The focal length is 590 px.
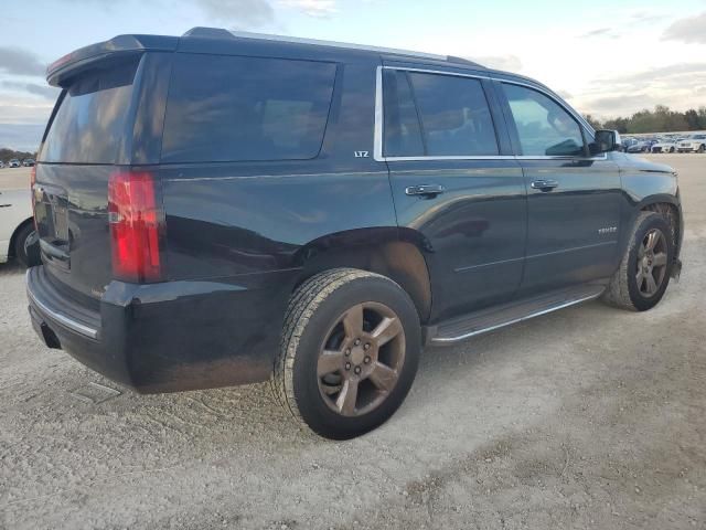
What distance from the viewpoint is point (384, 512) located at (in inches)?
96.0

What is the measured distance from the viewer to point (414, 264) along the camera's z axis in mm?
3373

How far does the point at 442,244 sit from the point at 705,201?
11981mm

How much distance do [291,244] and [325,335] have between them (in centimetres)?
47

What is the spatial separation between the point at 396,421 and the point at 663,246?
3.26m

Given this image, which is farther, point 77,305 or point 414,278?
point 414,278

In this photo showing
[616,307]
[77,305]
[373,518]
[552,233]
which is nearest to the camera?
[373,518]

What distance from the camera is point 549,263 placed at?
13.4 feet

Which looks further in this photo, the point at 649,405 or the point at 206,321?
the point at 649,405

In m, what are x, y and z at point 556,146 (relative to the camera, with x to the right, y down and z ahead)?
(1.46, -0.85, 4.27)

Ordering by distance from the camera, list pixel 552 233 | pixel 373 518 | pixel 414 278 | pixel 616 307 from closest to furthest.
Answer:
1. pixel 373 518
2. pixel 414 278
3. pixel 552 233
4. pixel 616 307

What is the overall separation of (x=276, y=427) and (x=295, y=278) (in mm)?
903

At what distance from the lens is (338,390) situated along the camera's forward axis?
3.00 meters

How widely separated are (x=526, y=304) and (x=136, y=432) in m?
2.57

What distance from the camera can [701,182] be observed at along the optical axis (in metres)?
17.9

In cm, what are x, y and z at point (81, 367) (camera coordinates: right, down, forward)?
(-183, 69, 400)

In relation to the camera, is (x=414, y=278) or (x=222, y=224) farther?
(x=414, y=278)

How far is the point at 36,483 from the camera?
2.66 metres

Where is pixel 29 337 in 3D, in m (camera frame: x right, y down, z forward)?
(-2.56, 0.57, 4.69)

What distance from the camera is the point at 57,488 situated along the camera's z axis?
2.62m

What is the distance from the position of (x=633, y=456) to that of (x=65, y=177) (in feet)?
9.93

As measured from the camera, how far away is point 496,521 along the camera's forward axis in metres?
2.37

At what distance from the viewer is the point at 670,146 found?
5041 centimetres
